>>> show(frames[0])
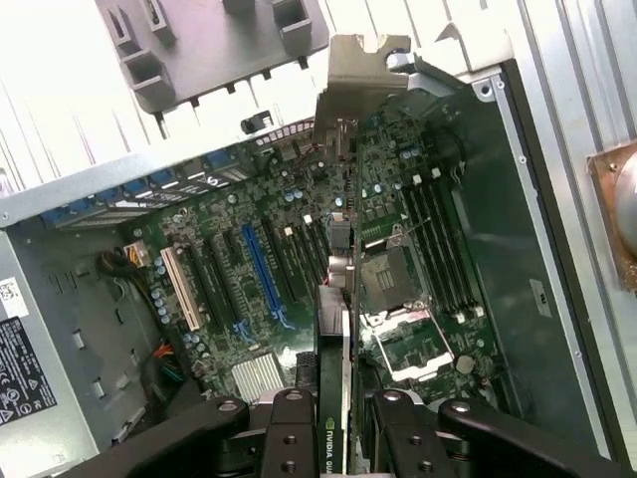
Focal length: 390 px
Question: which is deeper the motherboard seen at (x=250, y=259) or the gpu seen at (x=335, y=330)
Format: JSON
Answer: {"value": "motherboard"}

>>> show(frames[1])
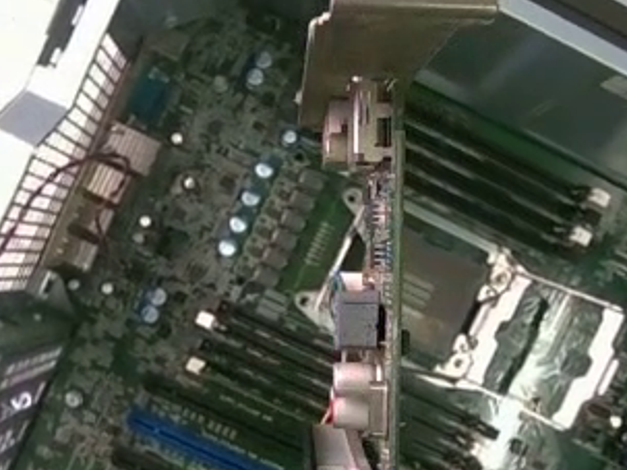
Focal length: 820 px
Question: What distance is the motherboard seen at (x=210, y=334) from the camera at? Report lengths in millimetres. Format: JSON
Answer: {"value_mm": 396}

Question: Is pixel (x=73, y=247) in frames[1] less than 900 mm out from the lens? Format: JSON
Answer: {"value": true}

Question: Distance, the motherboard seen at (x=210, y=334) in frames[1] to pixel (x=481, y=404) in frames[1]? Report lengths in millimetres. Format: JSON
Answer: {"value_mm": 139}

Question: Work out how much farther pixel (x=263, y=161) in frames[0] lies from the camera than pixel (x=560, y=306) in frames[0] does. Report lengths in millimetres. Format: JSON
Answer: {"value_mm": 130}

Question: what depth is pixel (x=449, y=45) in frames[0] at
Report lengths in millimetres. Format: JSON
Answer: {"value_mm": 247}

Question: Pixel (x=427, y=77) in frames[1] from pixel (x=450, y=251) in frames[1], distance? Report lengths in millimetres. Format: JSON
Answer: {"value_mm": 84}

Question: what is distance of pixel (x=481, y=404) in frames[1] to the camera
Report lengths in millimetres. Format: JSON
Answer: {"value_mm": 401}

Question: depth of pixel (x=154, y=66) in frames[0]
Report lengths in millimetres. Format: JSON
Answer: {"value_mm": 371}

